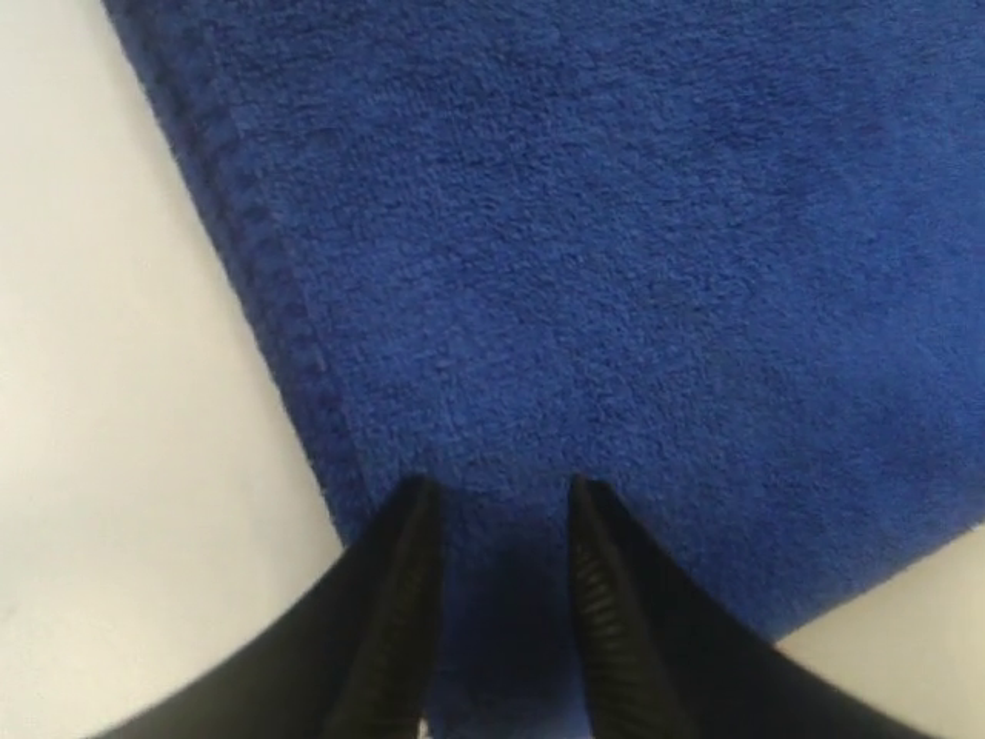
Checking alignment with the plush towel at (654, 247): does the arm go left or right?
right

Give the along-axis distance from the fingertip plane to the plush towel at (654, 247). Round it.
0.02m

